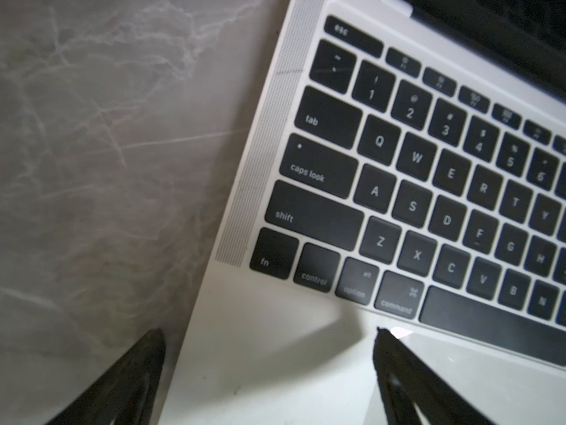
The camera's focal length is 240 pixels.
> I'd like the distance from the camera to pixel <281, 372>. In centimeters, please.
10.1
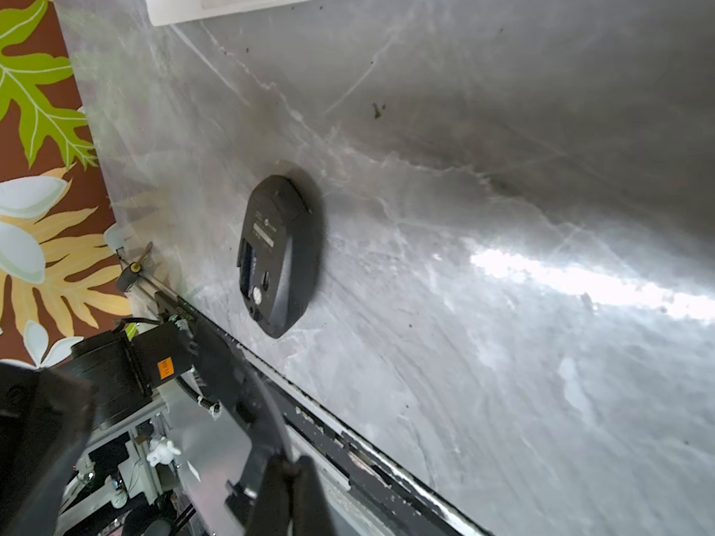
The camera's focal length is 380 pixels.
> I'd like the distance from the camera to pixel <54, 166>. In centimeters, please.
52.4
